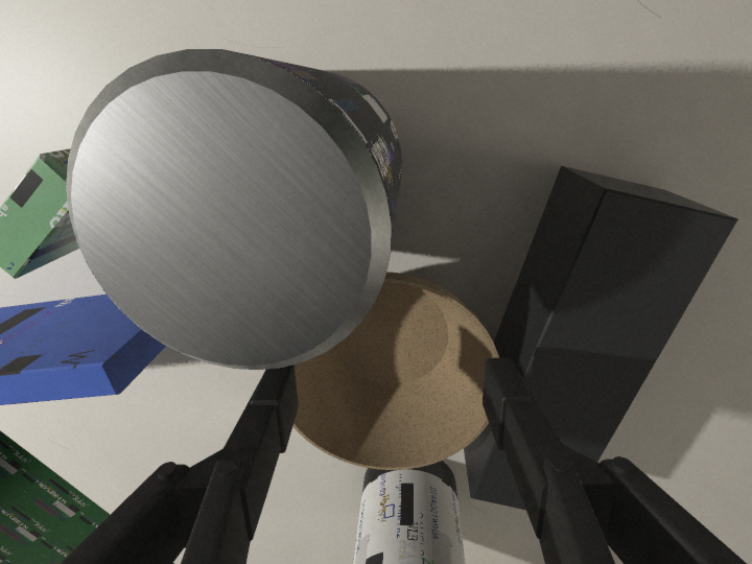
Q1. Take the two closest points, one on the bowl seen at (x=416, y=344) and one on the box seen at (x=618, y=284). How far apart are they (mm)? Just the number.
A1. 4

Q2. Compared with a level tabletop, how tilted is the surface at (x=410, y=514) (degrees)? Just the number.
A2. 90

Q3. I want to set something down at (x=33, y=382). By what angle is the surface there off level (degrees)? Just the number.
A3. 0

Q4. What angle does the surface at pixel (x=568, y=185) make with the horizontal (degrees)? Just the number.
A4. 90

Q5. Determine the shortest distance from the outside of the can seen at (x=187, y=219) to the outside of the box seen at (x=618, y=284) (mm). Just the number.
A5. 66

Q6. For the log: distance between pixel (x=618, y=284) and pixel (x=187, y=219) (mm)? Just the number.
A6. 144

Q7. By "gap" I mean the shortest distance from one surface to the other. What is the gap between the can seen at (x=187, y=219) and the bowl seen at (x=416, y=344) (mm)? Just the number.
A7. 6

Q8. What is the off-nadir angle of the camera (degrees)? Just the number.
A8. 24

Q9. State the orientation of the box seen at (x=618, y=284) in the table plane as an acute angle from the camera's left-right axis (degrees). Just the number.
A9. 78

